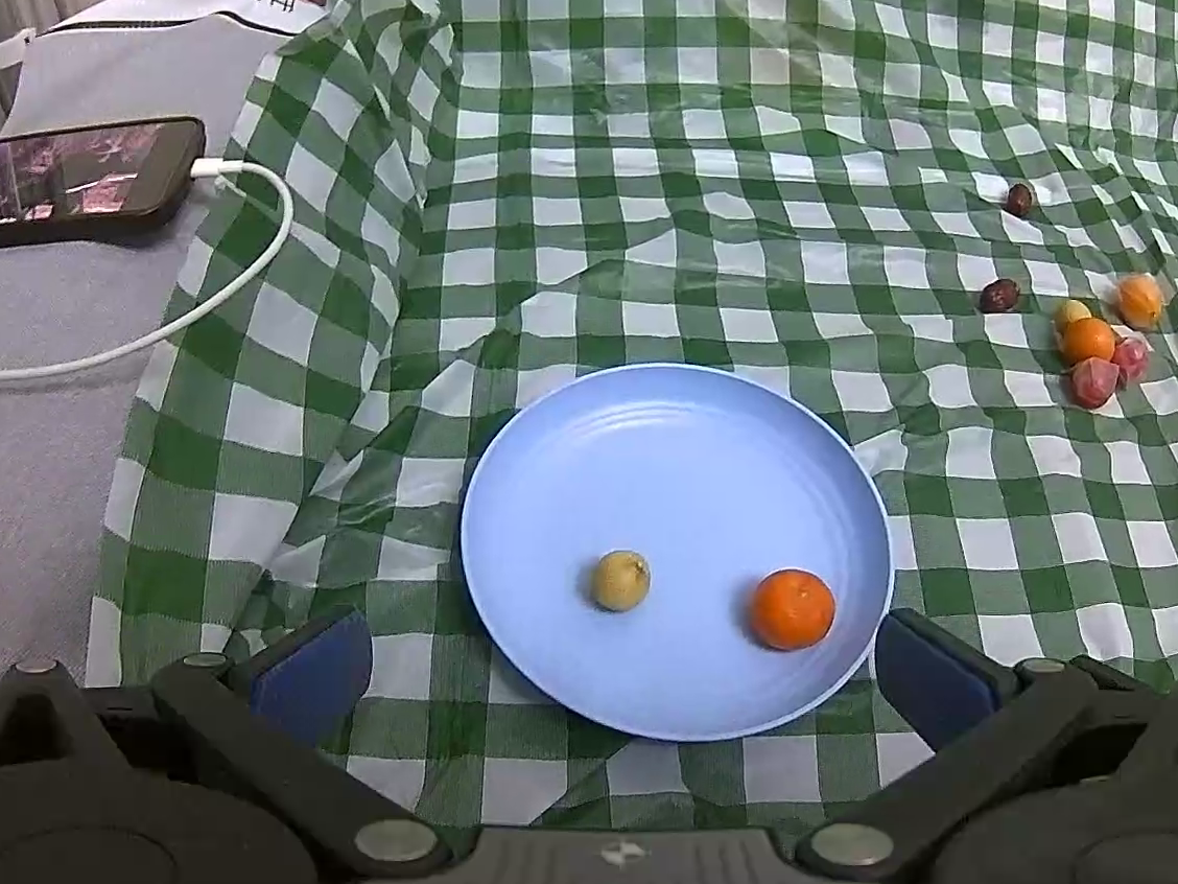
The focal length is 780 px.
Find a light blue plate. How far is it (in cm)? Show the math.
Position in the image: (674, 448)
Edge pixels: (461, 552), (889, 552)
Size in pixels = 889 − 461 = 428 px
Actual size ≈ 19.6 cm
Depth = focal length × actual size / size in pixels = 780 × 19.6 / 428 = 35.7 cm
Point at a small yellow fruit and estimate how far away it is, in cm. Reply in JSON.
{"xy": [620, 581], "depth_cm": 32.9}
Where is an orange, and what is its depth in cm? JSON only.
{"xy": [793, 609], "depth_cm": 32.2}
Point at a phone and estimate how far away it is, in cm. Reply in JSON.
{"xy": [52, 185], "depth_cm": 25.5}
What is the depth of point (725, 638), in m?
0.337
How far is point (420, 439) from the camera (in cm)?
39.0
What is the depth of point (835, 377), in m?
0.447
